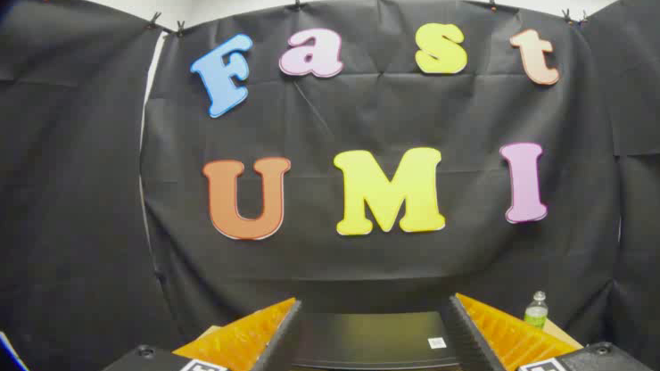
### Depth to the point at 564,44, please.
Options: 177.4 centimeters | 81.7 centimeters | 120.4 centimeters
81.7 centimeters

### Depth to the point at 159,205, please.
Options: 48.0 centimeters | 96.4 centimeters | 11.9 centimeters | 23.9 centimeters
96.4 centimeters

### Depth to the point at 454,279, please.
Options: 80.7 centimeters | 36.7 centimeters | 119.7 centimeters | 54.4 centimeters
80.7 centimeters

